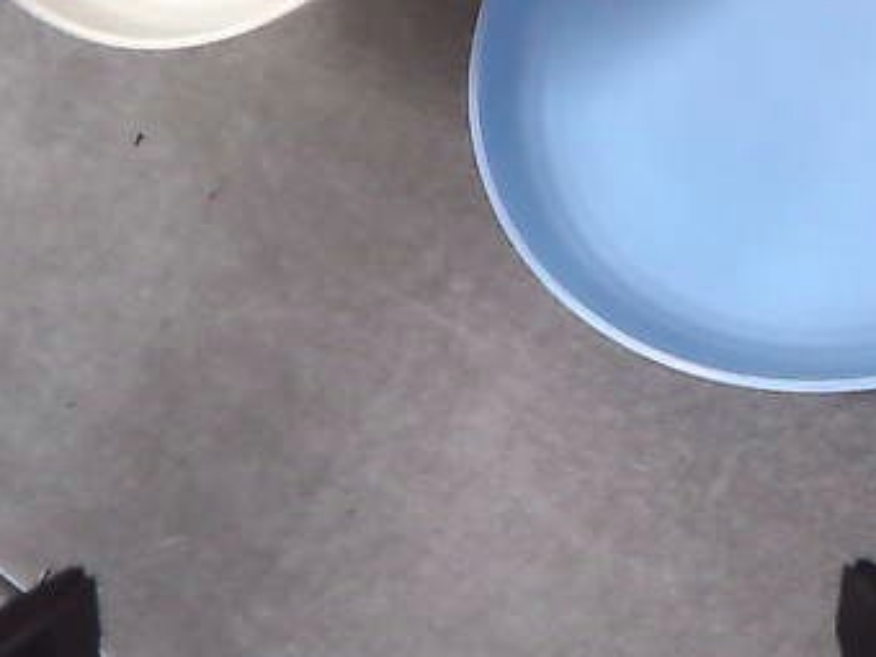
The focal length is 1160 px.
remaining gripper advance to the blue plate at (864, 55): 23.1 centimetres
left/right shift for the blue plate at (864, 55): 11.1 centimetres to the right
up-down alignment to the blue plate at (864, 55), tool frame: 2.4 centimetres up
